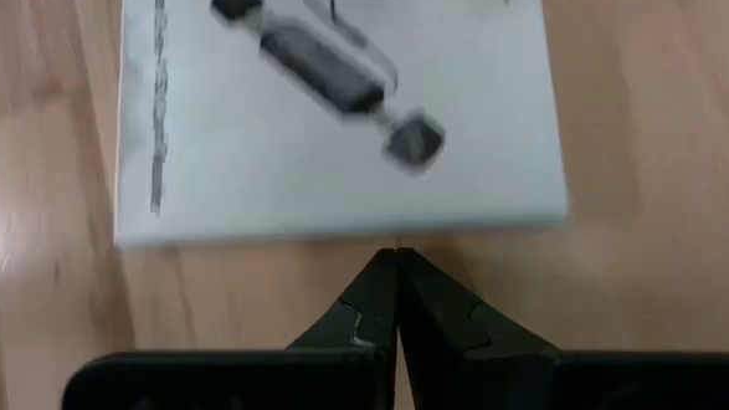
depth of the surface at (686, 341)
about 9.5 centimeters
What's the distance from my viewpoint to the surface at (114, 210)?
about 11.0 centimeters
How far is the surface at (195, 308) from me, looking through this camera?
about 11.0 centimeters
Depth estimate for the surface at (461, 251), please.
about 10.2 centimeters
